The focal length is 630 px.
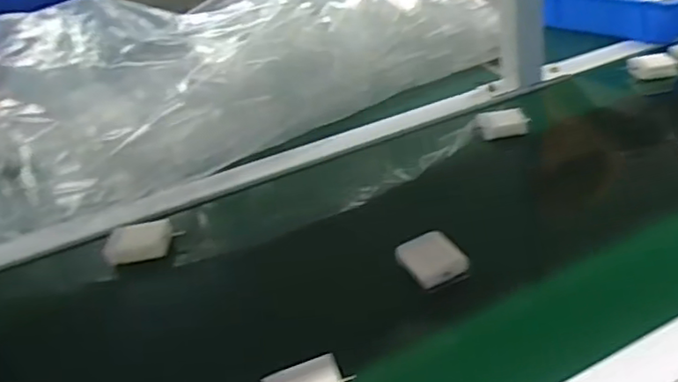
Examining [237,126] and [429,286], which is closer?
[429,286]

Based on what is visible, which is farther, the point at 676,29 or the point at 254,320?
the point at 676,29

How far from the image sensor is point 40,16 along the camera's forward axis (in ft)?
2.55

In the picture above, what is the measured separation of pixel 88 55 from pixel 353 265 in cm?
36.6

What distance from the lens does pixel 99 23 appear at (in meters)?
0.76

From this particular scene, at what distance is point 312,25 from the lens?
0.73 metres

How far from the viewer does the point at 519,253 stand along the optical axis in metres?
0.81

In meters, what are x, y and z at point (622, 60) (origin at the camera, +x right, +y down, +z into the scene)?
(0.375, -0.175, 0.787)

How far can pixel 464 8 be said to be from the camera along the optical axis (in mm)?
801

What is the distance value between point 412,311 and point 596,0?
1.653ft

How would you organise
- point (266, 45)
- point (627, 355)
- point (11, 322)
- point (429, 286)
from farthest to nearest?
point (11, 322) > point (266, 45) > point (429, 286) > point (627, 355)

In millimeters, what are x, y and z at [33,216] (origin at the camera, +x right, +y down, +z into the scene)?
(-283, 26, 664)

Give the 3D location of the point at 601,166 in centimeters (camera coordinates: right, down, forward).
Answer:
(56.1, -5.3, 126.7)

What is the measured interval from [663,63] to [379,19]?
0.36 meters

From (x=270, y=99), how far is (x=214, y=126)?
0.231 feet

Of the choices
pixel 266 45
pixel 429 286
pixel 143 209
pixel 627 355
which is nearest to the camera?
pixel 627 355

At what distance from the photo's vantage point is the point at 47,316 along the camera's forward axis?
0.86m

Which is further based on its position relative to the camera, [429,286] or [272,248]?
[272,248]

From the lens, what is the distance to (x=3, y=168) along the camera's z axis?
0.67 m

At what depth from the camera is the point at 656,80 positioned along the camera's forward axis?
747 millimetres

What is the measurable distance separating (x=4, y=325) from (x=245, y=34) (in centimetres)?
45.9

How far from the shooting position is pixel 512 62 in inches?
30.12

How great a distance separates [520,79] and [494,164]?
0.443 feet
